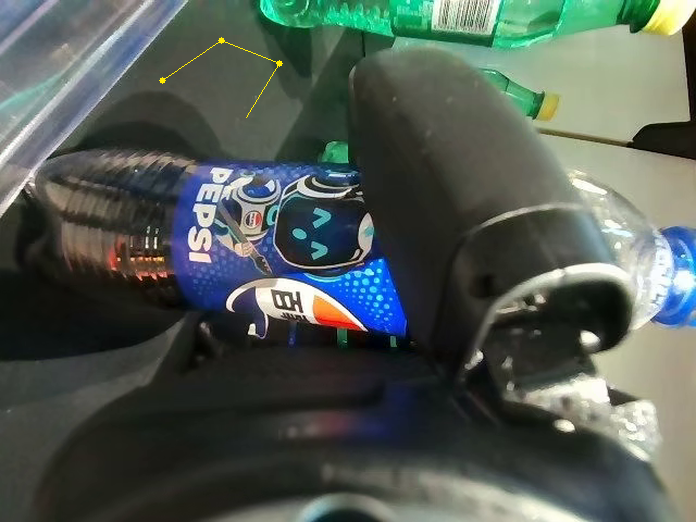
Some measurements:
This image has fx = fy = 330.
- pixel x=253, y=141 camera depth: 24.6 cm
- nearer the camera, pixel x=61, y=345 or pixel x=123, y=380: pixel x=61, y=345
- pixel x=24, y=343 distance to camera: 13.4 cm
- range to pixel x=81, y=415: 16.8 cm
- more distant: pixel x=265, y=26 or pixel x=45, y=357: pixel x=265, y=26
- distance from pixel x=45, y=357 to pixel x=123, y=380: 5.2 cm
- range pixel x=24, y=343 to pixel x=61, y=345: 1.7 cm
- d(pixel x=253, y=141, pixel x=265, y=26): 7.8 cm
